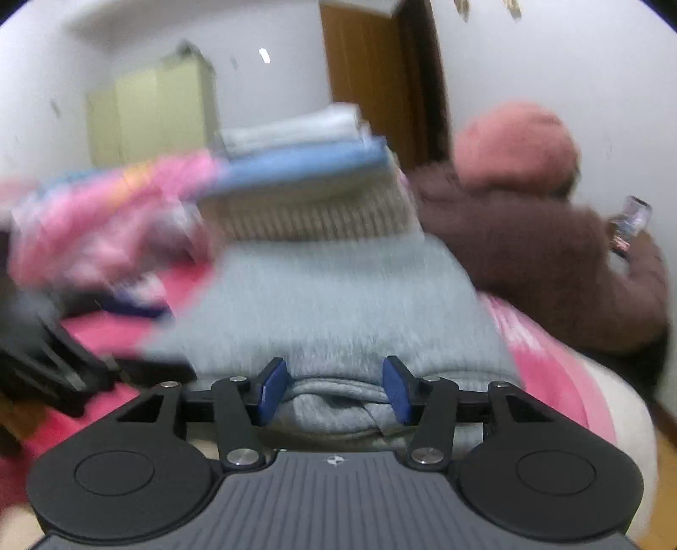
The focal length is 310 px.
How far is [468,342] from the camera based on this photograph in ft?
0.683

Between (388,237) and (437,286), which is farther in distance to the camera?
(388,237)

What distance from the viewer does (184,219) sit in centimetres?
57.5

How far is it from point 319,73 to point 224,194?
2.519m

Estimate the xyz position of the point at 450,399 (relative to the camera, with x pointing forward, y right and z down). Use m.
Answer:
(0.081, 0.032, 0.029)

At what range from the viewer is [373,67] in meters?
2.011

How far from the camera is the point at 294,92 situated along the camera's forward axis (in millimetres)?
2245

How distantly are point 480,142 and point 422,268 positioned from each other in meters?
0.294

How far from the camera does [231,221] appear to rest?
34.7cm

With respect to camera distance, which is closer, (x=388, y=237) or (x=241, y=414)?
(x=241, y=414)

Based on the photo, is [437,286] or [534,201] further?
[534,201]

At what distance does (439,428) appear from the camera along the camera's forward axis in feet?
0.219

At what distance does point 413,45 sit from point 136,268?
252.9cm

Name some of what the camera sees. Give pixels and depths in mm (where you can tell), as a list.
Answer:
- grey garment (338, 304)
- pink hat (516, 143): 389 mm
- phone (631, 219)
- pale wardrobe (151, 109): 1820 mm

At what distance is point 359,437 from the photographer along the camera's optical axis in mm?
151

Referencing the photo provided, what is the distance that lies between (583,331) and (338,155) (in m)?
0.417

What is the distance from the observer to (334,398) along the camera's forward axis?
6.11 inches

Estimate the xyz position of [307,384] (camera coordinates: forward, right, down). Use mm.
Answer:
(156, -14, 46)
